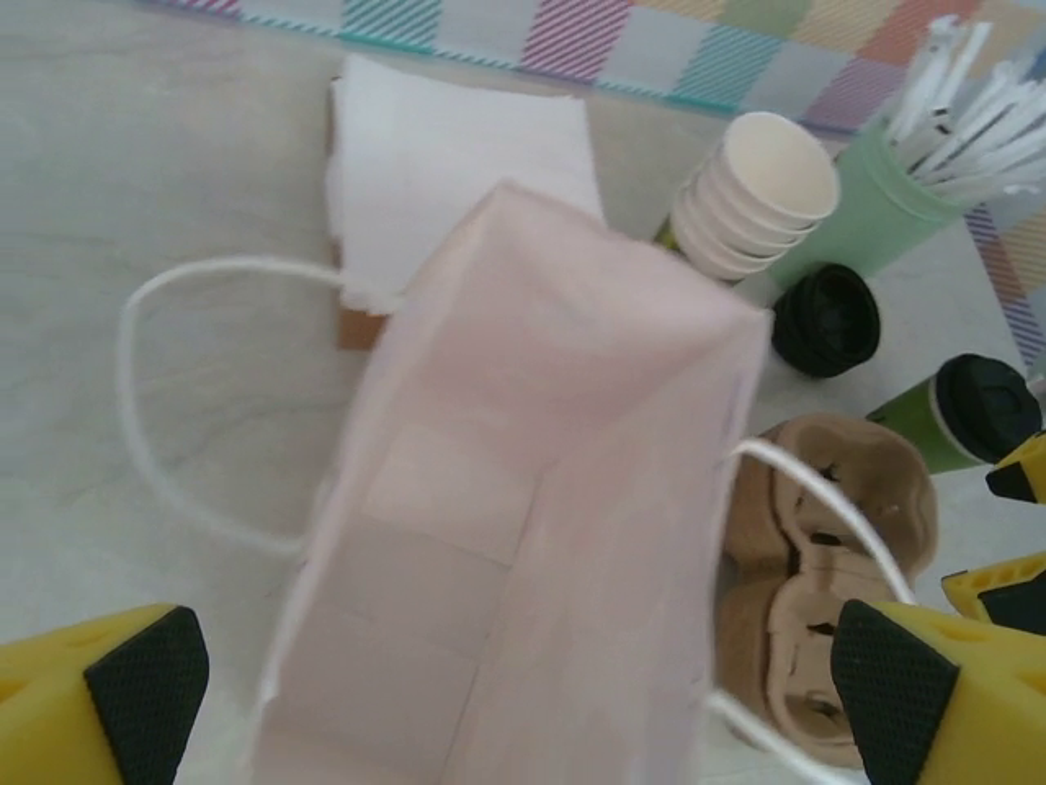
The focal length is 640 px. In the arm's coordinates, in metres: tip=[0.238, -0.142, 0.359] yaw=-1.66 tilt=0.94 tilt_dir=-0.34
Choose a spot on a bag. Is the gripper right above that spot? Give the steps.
Bag: at (540, 540)
Going straight down, the gripper lands at: (337, 683)
Gap right in the picture: about 0.115 m
Gap up in the picture: about 0.085 m
Picture right, in the arm's axes = (cos(yaw), sin(yaw)) = (cos(-1.66), sin(-1.66)) = (-0.089, -0.996)
Picture up, in the arm's axes = (-sin(yaw), cos(yaw)) = (0.996, -0.089)
Move = gap right * picture right + gap up * picture up = 0.115 * (-0.089, -0.996) + 0.085 * (0.996, -0.089) = (0.074, -0.122) m
Goal = tip + move = (0.238, -0.142) + (0.074, -0.122) = (0.312, -0.264) m
Length of the move = sqrt(0.074^2 + (-0.122)^2) = 0.143 m
Lined up (within 0.02 m)? 0.143 >= 0.02, so no
